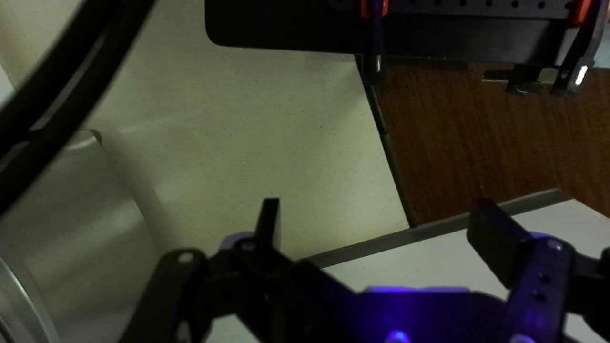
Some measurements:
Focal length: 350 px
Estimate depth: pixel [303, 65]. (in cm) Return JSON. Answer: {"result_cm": 136}
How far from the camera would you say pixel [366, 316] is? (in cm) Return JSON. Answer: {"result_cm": 8}
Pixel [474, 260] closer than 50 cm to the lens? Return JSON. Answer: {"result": false}
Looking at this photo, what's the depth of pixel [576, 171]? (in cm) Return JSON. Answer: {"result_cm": 137}
